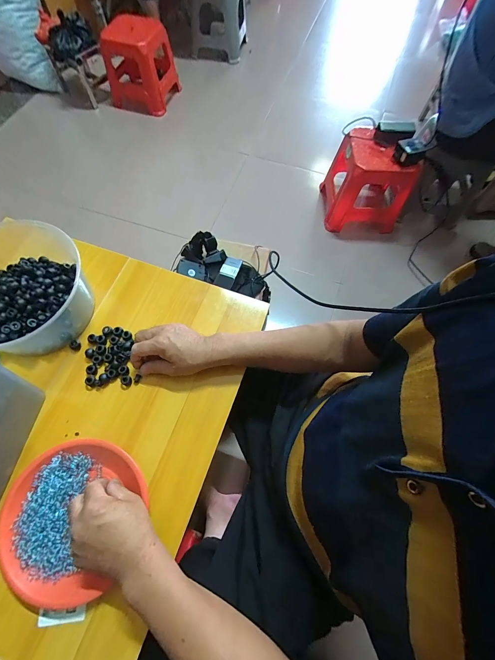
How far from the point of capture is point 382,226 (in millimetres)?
1372

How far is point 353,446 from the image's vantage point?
305mm

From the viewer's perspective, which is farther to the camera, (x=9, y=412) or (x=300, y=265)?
(x=300, y=265)

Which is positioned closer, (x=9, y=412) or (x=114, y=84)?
(x=9, y=412)

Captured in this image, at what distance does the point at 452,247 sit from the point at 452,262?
0.095 meters

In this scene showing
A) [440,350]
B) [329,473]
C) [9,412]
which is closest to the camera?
[440,350]

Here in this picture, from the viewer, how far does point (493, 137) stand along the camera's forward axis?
1.090 meters

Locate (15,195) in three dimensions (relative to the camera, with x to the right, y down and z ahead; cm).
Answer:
(-122.7, -69.4, 147.4)

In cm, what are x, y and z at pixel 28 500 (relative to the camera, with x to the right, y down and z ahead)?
(-30.9, 24.1, 36.4)

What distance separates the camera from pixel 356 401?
34.1 centimetres

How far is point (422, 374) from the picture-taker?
0.262 metres

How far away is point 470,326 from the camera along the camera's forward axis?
247 mm

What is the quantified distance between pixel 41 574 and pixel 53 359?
0.309 metres

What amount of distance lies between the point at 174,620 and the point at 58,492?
0.233 meters

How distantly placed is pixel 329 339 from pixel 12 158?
1872 millimetres

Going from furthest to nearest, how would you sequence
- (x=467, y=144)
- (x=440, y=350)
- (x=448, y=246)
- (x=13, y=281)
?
(x=448, y=246)
(x=467, y=144)
(x=13, y=281)
(x=440, y=350)

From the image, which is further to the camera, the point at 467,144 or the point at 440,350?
the point at 467,144

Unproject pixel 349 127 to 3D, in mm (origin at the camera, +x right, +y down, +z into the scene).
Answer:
(427, -843, 1253)

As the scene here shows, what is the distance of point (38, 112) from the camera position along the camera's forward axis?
58.94 inches

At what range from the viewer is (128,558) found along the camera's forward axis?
28.7 cm

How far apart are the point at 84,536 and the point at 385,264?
1.427 metres

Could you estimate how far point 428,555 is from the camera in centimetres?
19.4

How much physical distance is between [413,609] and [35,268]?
666 millimetres
